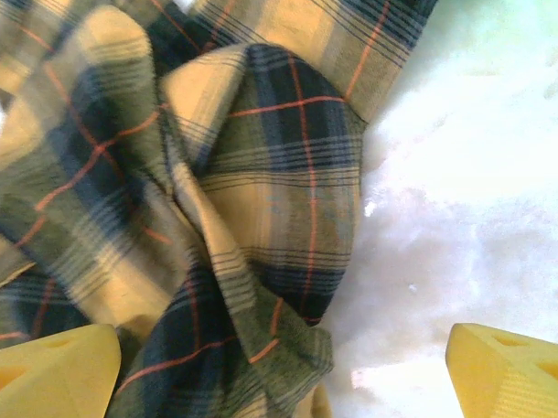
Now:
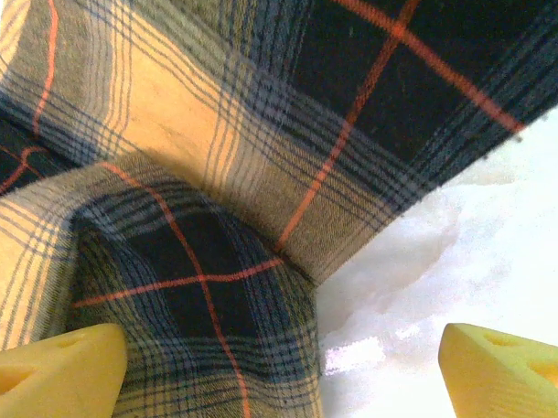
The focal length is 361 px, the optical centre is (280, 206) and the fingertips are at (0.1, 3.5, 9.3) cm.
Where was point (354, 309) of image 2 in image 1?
[387, 156]
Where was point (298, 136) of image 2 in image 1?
[364, 11]
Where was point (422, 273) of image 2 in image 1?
[432, 132]
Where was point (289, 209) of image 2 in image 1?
[354, 64]
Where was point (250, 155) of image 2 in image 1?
[337, 31]
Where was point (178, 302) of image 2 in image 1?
[285, 118]
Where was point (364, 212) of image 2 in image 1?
[394, 55]
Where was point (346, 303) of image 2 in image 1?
[382, 152]
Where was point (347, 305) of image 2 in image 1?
[383, 153]
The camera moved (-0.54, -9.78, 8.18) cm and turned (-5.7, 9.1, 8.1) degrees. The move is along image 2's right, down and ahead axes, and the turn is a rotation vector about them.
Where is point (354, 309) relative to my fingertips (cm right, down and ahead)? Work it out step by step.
Match in image 1: (387, 156)
Lens distortion: small
Without the rotation = (387, 156) rotated by (5.7, -9.1, -8.1) degrees = (318, 110)
Shift in y = 110 - 309 = -199 px
Pixels from centre = 110 - 206 = -96 px
Depth = (focal length · move down - pixels from centre · move ahead) / shift = (361 · (-9.78) - (-96) · 8.18) / (-199) = (-3530.58 - (-785.28)) / (-199) = -2745.3 / (-199) = 13.8 cm
Right of the camera = (x - centre x) · depth / focal length = (354 - 280) · 13.8 / 361 = 2.8 cm
Down from the camera = (y - centre y) · depth / focal length = (309 - 206) · 13.8 / 361 = 3.9 cm
From the fingertips = (right, down, depth) - fingertips = (2.8, 3.9, 13.8) - (0.1, 3.5, 9.3) = (2.7, 0.4, 4.5) cm
Is that point where the fingertips would close? no
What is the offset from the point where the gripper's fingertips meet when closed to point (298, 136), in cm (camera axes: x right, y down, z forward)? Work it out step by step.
Match in image 1: (364, 11)
Lens distortion: small
Without the rotation = (364, 11) rotated by (5.7, -9.1, -8.1) degrees = (277, -40)
Shift in y = -40 - 136 = -176 px
Pixels from centre = -40 - 206 = -246 px
Depth = (focal length · move down - pixels from centre · move ahead) / shift = (361 · (-9.78) - (-246) · 8.18) / (-176) = (-3530.58 - (-2012.28)) / (-176) = -1518.3 / (-176) = 8.6 cm
Right of the camera = (x - centre x) · depth / focal length = (298 - 280) · 8.6 / 361 = 0.4 cm
Down from the camera = (y - centre y) · depth / focal length = (136 - 206) · 8.6 / 361 = -1.7 cm
From the fingertips = (right, down, depth) - fingertips = (0.4, -1.7, 8.6) - (0.1, 3.5, 9.3) = (0.3, -5.2, -0.7) cm
Is that point where the fingertips would close? no
